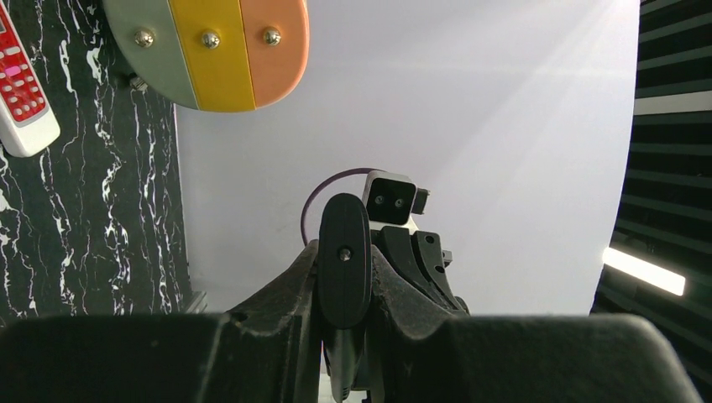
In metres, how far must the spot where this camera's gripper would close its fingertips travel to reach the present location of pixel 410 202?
0.185

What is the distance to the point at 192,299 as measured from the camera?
758 mm

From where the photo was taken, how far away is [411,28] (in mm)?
732

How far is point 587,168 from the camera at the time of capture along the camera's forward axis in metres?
0.797

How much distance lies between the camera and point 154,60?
45.9 centimetres

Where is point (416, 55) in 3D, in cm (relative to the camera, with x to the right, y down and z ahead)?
(13.6, -30.6, 74.1)

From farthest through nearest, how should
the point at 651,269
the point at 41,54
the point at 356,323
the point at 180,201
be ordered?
the point at 651,269, the point at 180,201, the point at 41,54, the point at 356,323

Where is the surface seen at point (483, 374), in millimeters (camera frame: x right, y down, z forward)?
(11, 15, 31)

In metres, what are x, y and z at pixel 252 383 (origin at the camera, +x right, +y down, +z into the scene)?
(-0.012, 0.023, 0.046)

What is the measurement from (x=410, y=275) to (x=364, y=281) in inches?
6.47

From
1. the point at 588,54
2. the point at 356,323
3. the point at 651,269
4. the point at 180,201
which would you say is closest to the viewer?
the point at 356,323

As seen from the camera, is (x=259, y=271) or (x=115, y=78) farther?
(x=259, y=271)

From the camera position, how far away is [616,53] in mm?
761

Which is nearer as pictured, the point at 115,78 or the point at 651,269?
the point at 115,78

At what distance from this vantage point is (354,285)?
0.308 ft

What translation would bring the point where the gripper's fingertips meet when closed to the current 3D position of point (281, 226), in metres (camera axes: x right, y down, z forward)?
(-0.146, 0.029, 0.647)

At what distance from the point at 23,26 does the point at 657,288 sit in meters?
2.591

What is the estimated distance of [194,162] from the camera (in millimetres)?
757

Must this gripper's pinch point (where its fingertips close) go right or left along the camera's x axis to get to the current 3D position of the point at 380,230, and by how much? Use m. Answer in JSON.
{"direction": "right", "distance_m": 0.028}

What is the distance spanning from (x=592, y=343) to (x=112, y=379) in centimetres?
4.2

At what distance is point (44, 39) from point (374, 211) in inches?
14.21

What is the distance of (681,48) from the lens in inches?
71.54

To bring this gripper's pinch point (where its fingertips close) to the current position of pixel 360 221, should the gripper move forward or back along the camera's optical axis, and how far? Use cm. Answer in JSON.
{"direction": "back", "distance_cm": 4.7}

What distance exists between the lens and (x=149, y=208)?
0.569 meters

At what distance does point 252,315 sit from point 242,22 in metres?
0.450

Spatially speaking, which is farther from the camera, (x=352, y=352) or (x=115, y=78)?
(x=115, y=78)

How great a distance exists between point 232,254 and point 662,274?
2.151m
